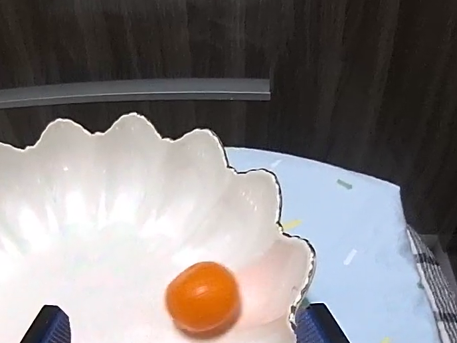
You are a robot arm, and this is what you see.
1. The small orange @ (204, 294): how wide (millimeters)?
43 millimetres
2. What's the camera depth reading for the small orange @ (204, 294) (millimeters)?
228 millimetres
